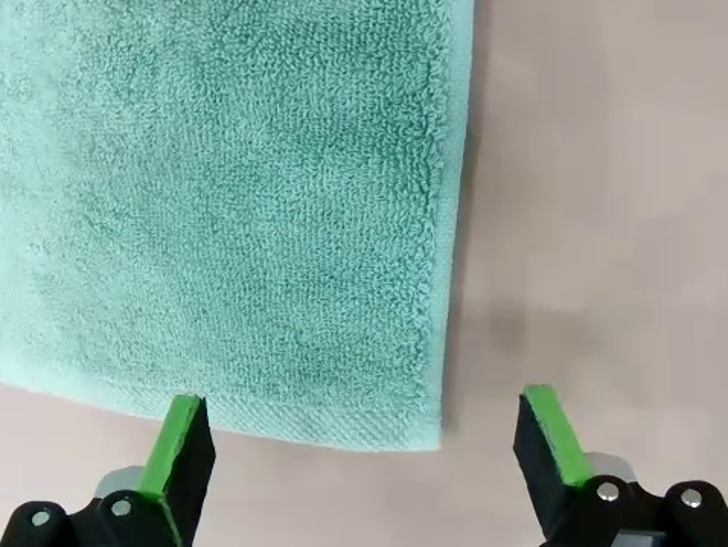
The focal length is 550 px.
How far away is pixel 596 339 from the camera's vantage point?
0.152 m

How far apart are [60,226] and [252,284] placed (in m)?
0.073

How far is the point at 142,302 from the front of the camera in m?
0.175

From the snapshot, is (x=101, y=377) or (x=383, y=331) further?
(x=101, y=377)

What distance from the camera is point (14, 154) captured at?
16.3cm

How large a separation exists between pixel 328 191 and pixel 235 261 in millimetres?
37

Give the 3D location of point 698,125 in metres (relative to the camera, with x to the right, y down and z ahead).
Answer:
(0.088, -0.038, 0.123)

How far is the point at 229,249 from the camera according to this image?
161 mm

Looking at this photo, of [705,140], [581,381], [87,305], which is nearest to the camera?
[705,140]

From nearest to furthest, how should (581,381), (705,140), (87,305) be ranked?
(705,140)
(581,381)
(87,305)

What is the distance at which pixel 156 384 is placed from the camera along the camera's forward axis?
0.189 m

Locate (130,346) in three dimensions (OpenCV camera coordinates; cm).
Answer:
(-8.3, 2.7, 18.4)

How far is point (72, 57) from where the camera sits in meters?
0.145

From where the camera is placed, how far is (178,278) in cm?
16.8

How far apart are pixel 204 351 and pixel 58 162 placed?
8.0 centimetres

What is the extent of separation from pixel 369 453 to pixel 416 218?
0.280 ft

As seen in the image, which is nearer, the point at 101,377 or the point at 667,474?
the point at 667,474

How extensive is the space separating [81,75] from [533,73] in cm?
13.1

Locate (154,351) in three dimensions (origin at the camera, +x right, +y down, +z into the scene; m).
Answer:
(-0.073, 0.027, 0.183)

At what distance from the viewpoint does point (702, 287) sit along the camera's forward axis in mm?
140

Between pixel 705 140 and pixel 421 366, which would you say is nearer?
pixel 705 140

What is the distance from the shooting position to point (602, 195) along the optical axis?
0.445ft

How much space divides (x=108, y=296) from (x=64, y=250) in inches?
0.91
